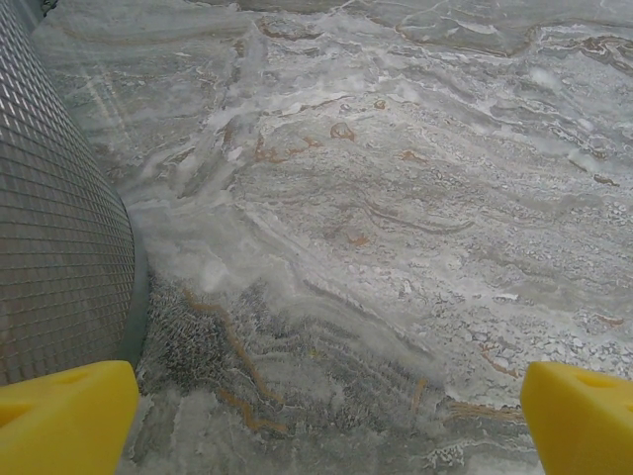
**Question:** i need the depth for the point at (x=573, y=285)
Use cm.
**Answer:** Around 16.3 cm

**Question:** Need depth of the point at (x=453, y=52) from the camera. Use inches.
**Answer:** Around 10.5 in

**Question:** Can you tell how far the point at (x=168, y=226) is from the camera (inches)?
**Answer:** Around 7.3 in

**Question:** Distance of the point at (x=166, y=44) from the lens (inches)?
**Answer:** Around 11.0 in

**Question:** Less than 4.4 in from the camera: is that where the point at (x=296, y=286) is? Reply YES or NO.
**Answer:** NO

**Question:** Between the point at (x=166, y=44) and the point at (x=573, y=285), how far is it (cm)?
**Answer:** Around 29.6 cm

